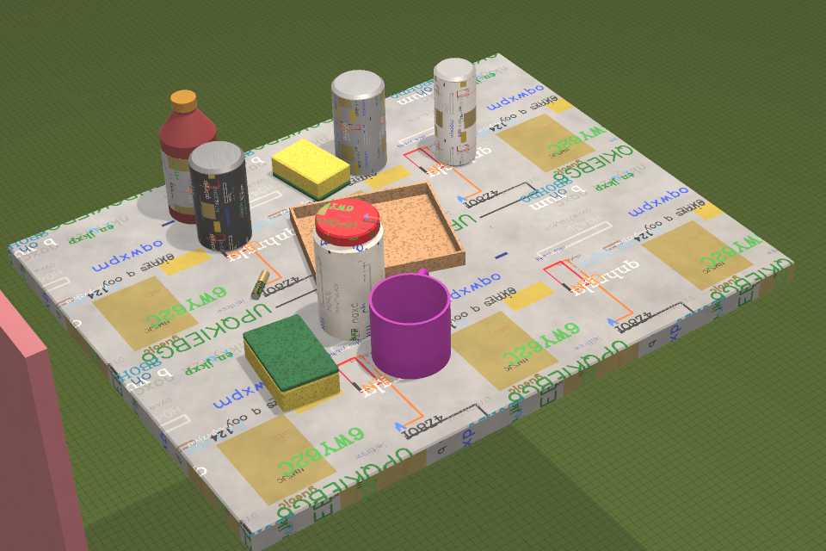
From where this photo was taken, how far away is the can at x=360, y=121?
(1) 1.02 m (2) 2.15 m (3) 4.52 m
2
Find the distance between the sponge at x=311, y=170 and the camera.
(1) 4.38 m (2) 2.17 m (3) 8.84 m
2
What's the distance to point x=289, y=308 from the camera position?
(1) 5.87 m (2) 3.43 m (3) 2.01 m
3
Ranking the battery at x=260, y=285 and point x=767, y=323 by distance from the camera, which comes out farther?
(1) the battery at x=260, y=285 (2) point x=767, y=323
2
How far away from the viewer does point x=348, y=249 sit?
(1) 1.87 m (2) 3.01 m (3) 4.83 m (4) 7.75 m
1
